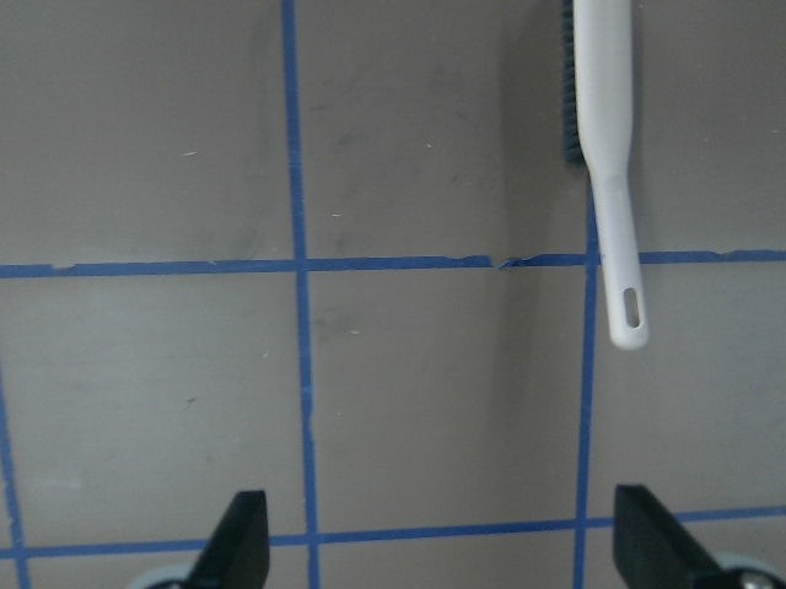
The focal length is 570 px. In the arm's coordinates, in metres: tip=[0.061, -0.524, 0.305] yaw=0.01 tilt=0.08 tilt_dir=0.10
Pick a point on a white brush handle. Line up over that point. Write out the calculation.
White brush handle: at (602, 21)
Where the gripper would land: (382, 331)
Error right in the image ≈ 0.148 m
Error up in the image ≈ 0.219 m
Image right, in the arm's axes = (cos(yaw), sin(yaw)) = (cos(0.01), sin(0.01)) = (1.000, 0.010)
Image up, in the arm's axes = (-sin(yaw), cos(yaw)) = (-0.010, 1.000)
Move = error right * image right + error up * image up = 0.148 * (1.000, 0.010) + 0.219 * (-0.010, 1.000) = (0.146, 0.220) m
Goal = tip + move = (0.061, -0.524) + (0.146, 0.220) = (0.207, -0.304) m
Distance to move = sqrt(0.146^2 + 0.220^2) = 0.264 m
Lined up before the move (within 0.02 m)? 0.264 >= 0.02, so no
